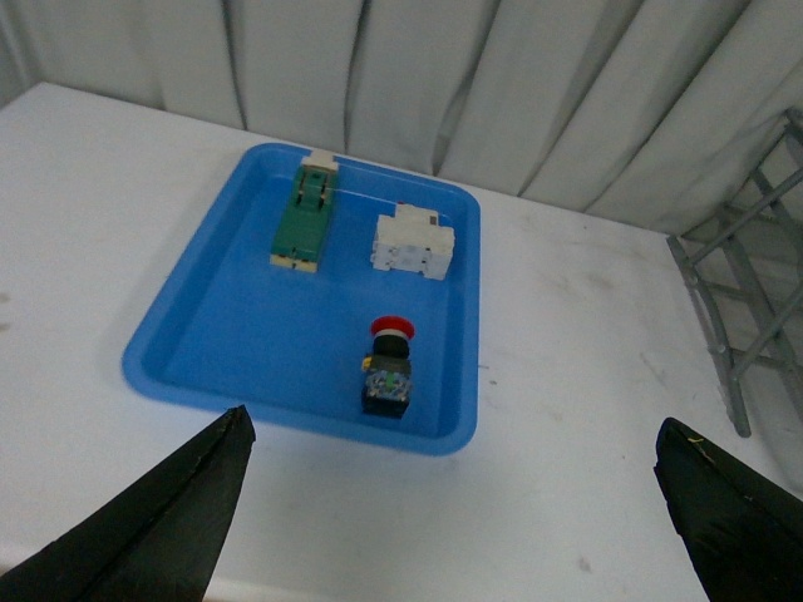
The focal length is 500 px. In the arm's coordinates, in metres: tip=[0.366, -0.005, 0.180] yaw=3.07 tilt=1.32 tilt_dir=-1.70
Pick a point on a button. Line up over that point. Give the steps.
Button: pixel (388, 369)
Where the gripper would land: below the image
Error right in the image ~ 0.030 m
Error up in the image ~ 0.184 m
Image right, in the arm's axes = (cos(yaw), sin(yaw)) = (cos(3.07), sin(3.07)) = (-0.997, 0.072)
Image up, in the arm's axes = (-sin(yaw), cos(yaw)) = (-0.072, -0.997)
Move = error right * image right + error up * image up = 0.030 * (-0.997, 0.072) + 0.184 * (-0.072, -0.997) = (-0.043, -0.181) m
Goal = tip + move = (0.366, -0.005) + (-0.043, -0.181) = (0.323, -0.186) m
Length of the move = sqrt((-0.043)**2 + (-0.181)**2) = 0.186 m
Lined up to begin with (within 0.02 m)? 0.186 >= 0.02, so no
